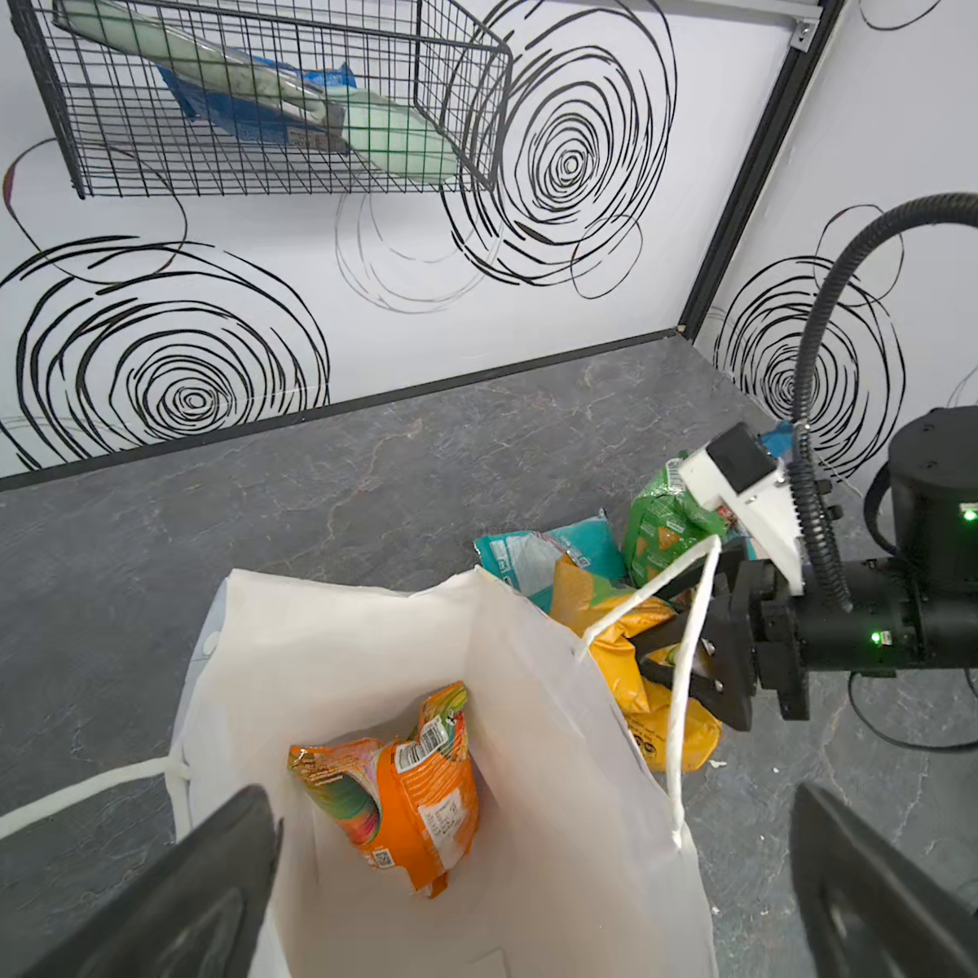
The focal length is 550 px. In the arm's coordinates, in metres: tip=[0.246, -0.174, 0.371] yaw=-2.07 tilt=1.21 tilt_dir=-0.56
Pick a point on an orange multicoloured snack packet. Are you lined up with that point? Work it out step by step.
Orange multicoloured snack packet: at (407, 789)
Where the gripper would land if lowered straight down: (432, 973)
Offset right in the image ≈ -0.029 m
Offset up in the image ≈ 0.076 m
Image right, in the arm's axes = (cos(yaw), sin(yaw)) = (cos(-2.07), sin(-2.07)) = (-0.479, -0.878)
Image up, in the arm's axes = (-sin(yaw), cos(yaw)) = (0.878, -0.479)
Move = offset right * image right + offset up * image up = -0.029 * (-0.479, -0.878) + 0.076 * (0.878, -0.479) = (0.081, -0.011) m
New position = tip + move = (0.246, -0.174) + (0.081, -0.011) = (0.327, -0.185) m
Length of the move = sqrt(0.081^2 + (-0.011)^2) = 0.082 m
Lined up (within 0.02 m)? 0.082 >= 0.02, so no
